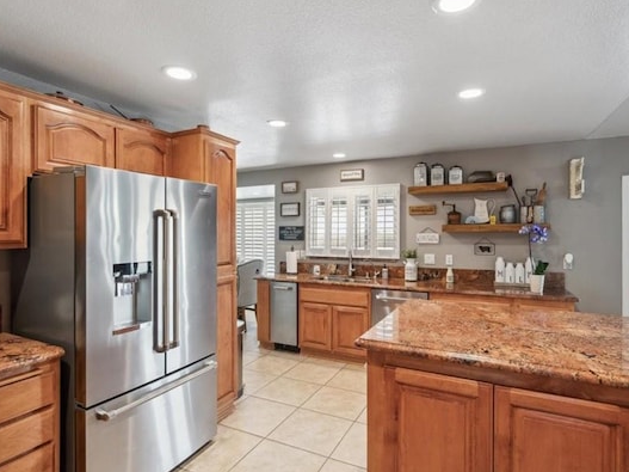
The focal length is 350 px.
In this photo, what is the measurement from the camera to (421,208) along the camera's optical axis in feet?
13.6

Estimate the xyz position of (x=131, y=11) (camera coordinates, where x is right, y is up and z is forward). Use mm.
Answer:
(-760, 934, 1456)

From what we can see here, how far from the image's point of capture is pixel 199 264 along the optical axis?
2.28 m

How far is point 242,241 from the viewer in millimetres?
6569

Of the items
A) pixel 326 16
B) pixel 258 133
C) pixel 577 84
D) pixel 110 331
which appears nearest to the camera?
pixel 326 16

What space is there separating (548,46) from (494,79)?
15.7 inches

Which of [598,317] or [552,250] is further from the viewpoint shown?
[552,250]

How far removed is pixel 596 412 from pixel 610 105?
237 centimetres

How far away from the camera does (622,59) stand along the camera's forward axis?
1858mm

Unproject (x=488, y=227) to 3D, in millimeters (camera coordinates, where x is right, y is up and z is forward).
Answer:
(1825, 88, 3696)

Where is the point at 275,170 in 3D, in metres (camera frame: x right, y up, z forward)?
(-0.57, 0.95, 5.06)

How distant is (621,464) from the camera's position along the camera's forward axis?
1182 mm

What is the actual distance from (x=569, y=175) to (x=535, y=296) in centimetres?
134

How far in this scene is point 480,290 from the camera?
11.3 feet

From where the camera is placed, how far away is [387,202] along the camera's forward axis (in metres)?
4.31

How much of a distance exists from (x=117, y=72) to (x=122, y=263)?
3.60 feet

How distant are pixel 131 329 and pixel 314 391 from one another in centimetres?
189

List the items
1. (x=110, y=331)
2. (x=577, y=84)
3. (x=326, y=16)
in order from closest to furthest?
(x=326, y=16) < (x=110, y=331) < (x=577, y=84)

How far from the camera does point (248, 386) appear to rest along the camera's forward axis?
329 centimetres

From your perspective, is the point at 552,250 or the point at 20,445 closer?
the point at 20,445

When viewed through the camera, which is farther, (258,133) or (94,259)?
(258,133)

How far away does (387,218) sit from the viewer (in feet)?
14.2

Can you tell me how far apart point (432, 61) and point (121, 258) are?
1.94 m
